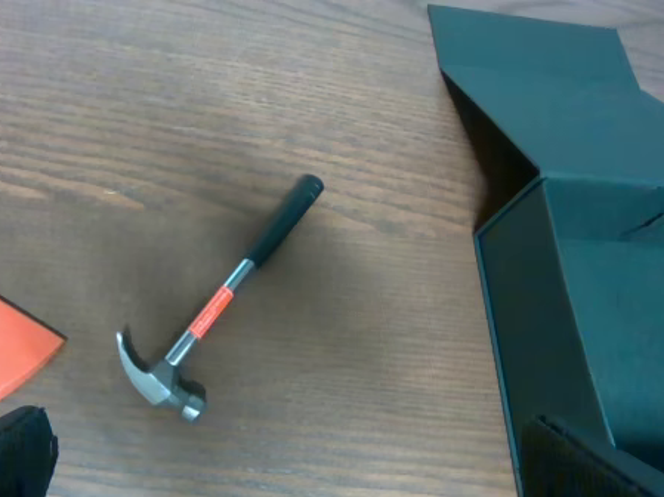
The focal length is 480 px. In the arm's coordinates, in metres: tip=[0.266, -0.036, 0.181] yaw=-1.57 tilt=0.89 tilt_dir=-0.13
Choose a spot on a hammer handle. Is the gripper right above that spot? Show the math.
Hammer handle: at (309, 185)
Spot straight below the gripper: (228, 466)
Gap right in the image ~ 0.045 m
Gap up in the image ~ 0.184 m
Image right, in the arm's axes = (cos(yaw), sin(yaw)) = (cos(-1.57), sin(-1.57)) = (0.001, -1.000)
Image up, in the arm's axes = (-sin(yaw), cos(yaw)) = (1.000, 0.001)
Move = gap right * image right + gap up * image up = 0.045 * (0.001, -1.000) + 0.184 * (1.000, 0.001) = (0.184, -0.045) m
Target = tip + move = (0.266, -0.036) + (0.184, -0.045) = (0.450, -0.081) m
Length of the move = sqrt(0.184**2 + (-0.045)**2) = 0.189 m
Lined up (within 0.02 m)? 0.189 >= 0.02, so no
